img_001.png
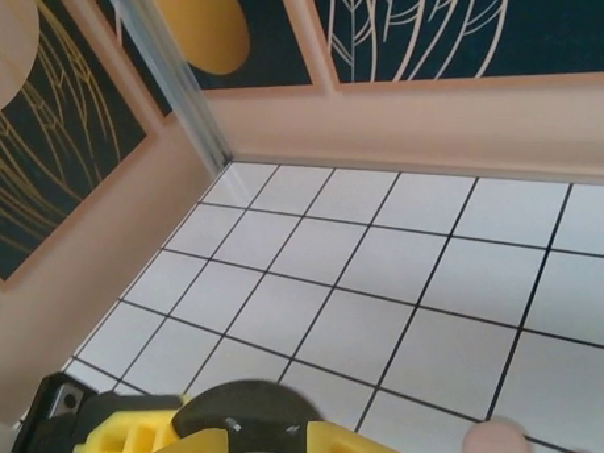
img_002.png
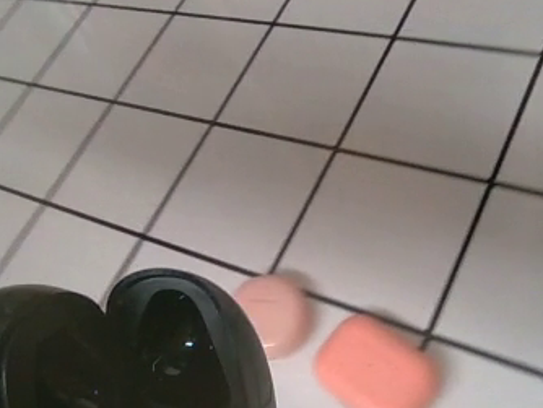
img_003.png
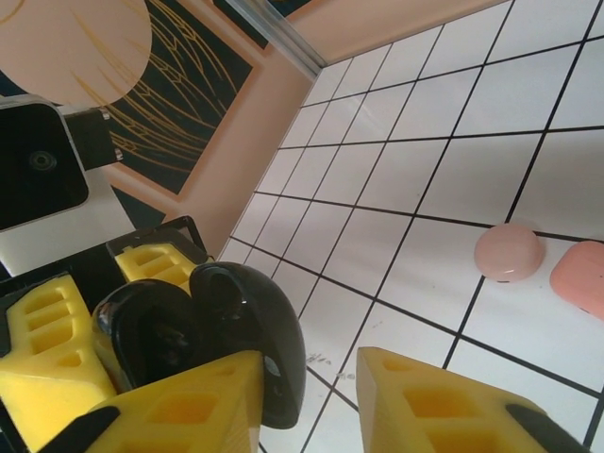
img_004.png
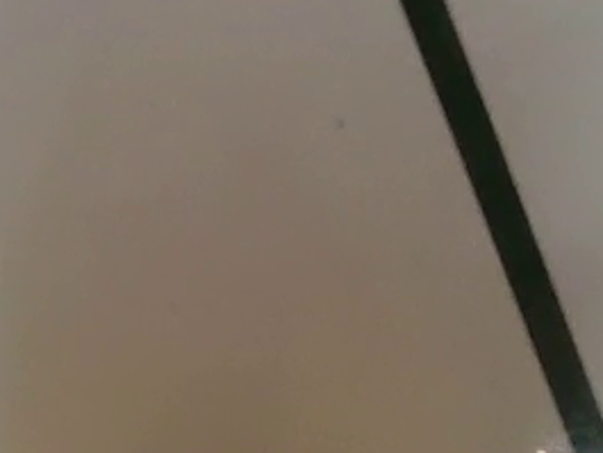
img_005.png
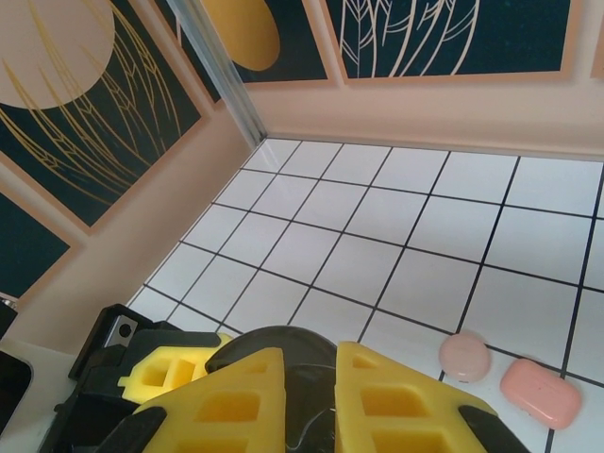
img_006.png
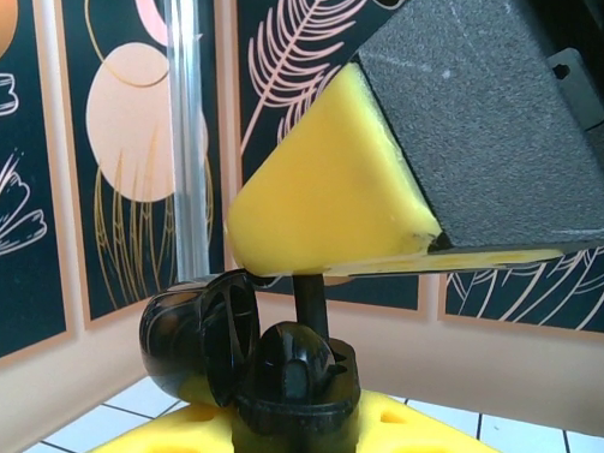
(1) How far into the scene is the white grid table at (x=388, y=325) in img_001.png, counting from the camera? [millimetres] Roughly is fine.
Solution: 537 millimeters.
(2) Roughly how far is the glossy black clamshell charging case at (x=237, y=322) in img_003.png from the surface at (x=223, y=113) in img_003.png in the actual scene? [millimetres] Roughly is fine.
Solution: 727 millimeters.
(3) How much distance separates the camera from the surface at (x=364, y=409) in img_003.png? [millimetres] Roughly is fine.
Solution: 82 millimeters.
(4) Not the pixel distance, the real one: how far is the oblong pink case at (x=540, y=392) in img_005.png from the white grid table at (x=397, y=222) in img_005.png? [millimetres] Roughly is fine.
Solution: 274 millimeters.
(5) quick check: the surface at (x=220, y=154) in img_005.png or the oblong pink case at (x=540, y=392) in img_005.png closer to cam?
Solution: The oblong pink case at (x=540, y=392) in img_005.png.
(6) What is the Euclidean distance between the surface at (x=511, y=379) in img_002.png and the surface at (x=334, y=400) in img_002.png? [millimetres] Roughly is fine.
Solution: 88 millimeters.
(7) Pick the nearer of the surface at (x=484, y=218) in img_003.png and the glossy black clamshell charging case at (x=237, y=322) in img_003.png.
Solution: The glossy black clamshell charging case at (x=237, y=322) in img_003.png.
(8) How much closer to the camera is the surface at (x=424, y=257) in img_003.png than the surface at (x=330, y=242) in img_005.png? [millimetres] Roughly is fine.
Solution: 196 millimeters.
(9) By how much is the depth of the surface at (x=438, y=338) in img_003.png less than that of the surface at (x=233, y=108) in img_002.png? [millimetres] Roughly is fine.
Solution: 155 millimeters.
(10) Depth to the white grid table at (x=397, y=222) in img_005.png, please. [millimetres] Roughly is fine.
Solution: 544 millimeters.
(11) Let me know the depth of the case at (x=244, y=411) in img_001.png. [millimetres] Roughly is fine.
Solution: 137 millimeters.
